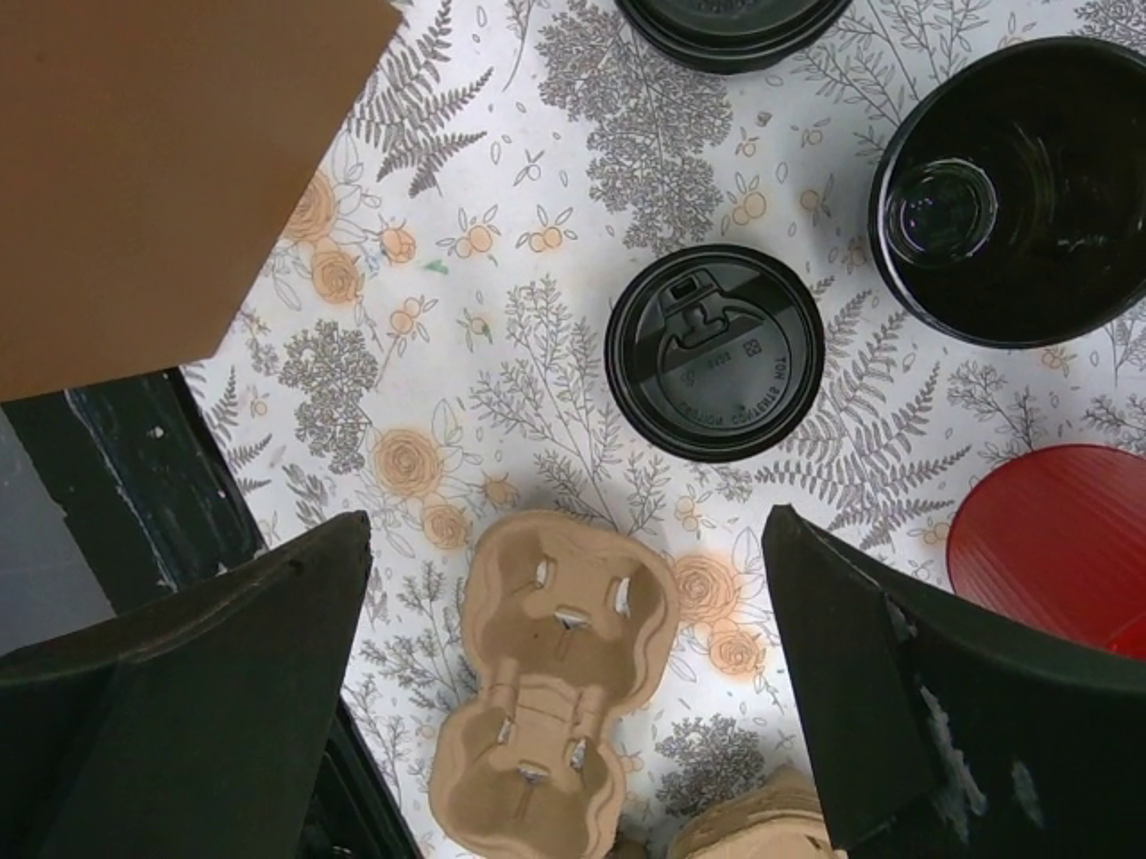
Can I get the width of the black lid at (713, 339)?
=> I'd put it at 9.2 cm.
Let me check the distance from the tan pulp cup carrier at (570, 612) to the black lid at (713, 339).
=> Estimated: 17.6 cm.
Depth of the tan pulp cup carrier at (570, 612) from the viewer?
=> It's about 39.1 cm away.
